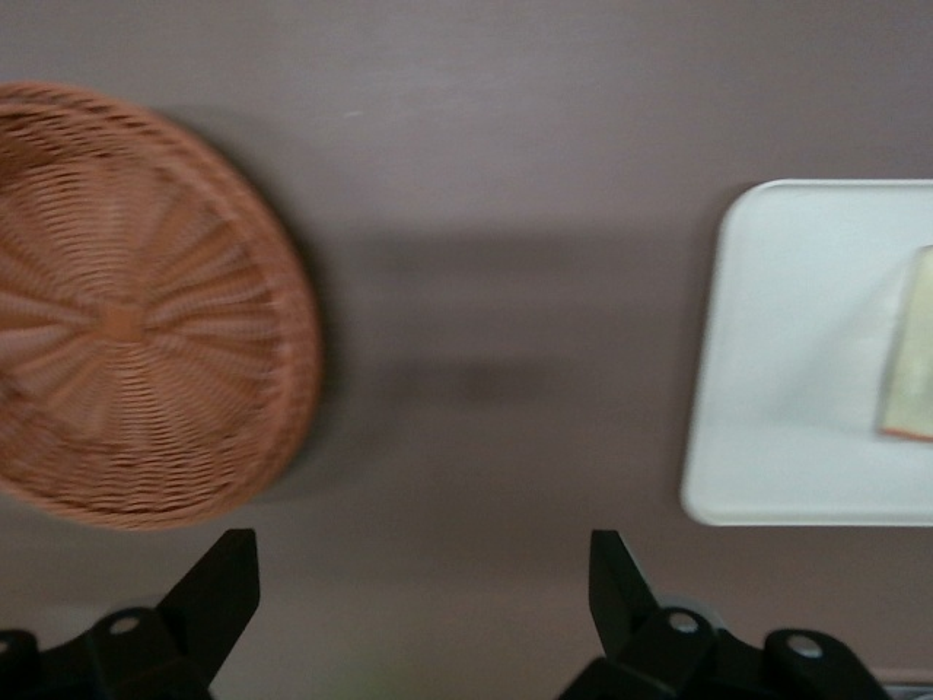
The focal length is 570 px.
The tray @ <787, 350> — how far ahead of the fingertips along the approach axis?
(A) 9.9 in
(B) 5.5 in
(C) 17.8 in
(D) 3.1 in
(A)

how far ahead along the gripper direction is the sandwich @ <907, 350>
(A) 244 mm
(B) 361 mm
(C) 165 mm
(A)

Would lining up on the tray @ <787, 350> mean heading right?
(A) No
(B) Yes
(B)

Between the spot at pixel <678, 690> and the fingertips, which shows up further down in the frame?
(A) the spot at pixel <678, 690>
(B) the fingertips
(A)

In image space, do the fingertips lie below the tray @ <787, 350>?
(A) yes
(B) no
(A)

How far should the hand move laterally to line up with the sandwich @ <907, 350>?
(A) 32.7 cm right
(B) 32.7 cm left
(A)

